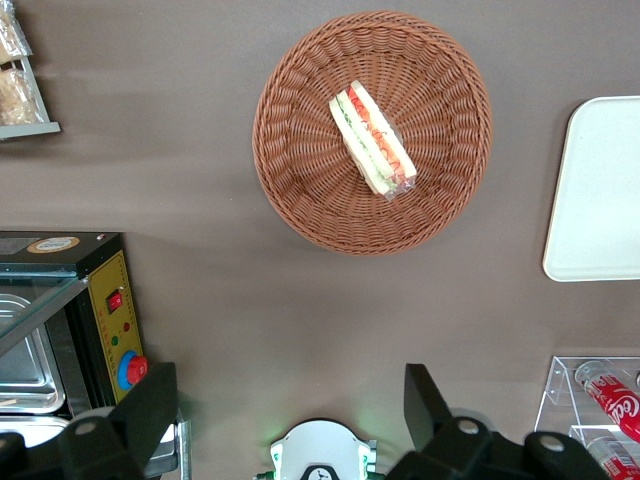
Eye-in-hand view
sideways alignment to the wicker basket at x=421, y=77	Right 14 centimetres
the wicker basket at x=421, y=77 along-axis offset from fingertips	36 centimetres
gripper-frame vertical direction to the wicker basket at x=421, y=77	Up
